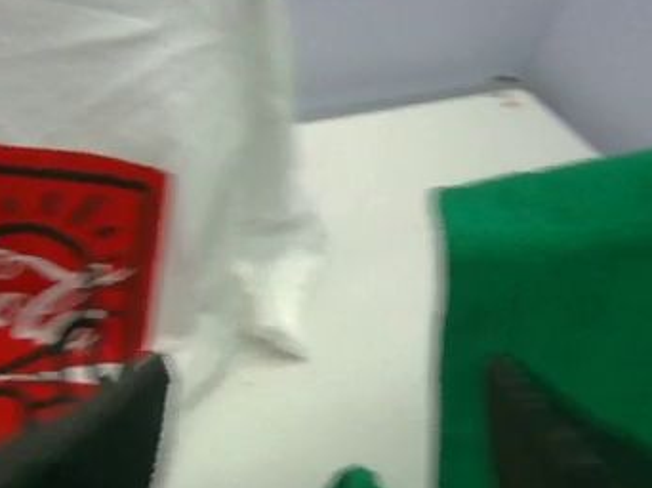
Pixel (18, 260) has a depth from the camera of 0.438 metres.
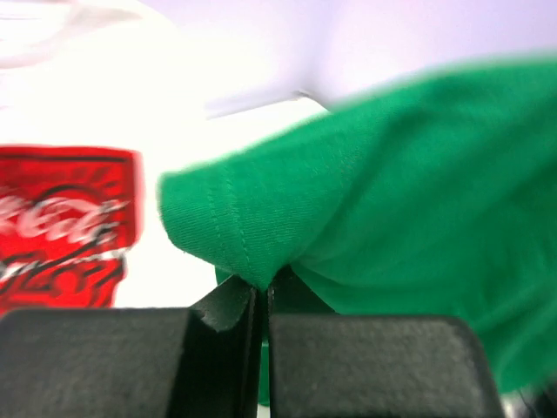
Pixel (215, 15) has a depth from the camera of 0.611 metres.
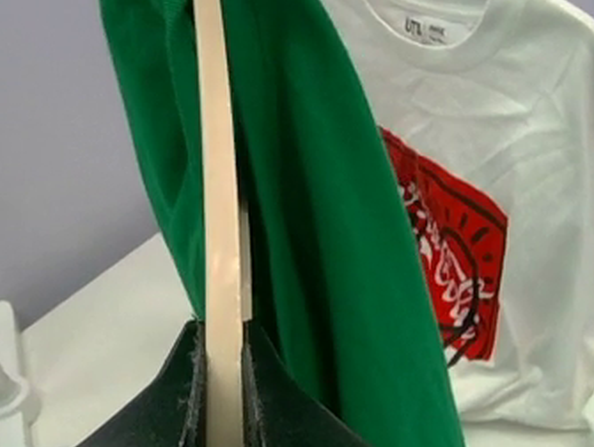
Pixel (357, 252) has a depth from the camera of 0.204 metres.
